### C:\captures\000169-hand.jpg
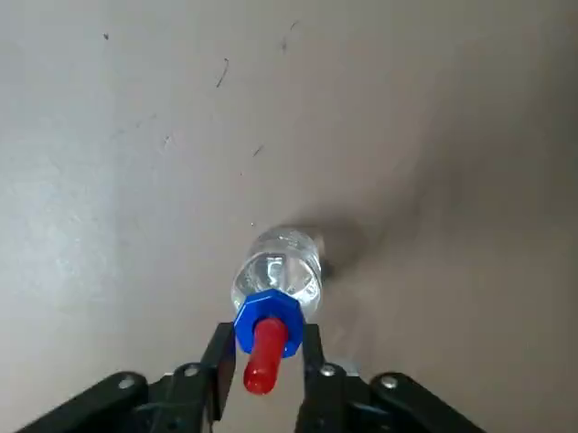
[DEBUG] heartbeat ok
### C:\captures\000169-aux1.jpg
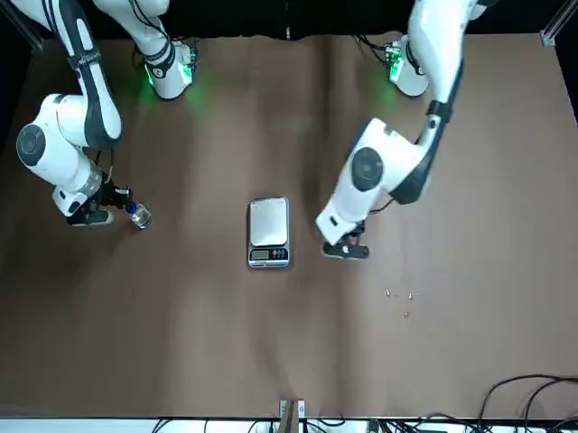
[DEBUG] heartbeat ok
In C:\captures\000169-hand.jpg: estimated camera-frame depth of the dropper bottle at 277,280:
20.1 cm
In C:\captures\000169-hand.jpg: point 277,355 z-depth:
14.8 cm
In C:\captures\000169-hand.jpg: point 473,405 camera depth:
29.9 cm
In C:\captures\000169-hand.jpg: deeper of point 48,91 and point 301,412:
Point 48,91
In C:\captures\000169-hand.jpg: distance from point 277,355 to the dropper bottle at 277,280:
5.7 cm
